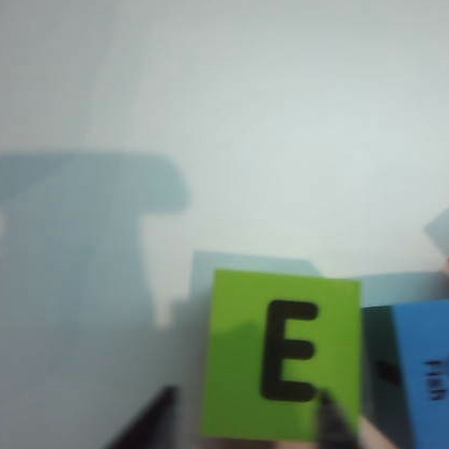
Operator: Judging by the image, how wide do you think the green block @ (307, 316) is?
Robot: 4.8 cm
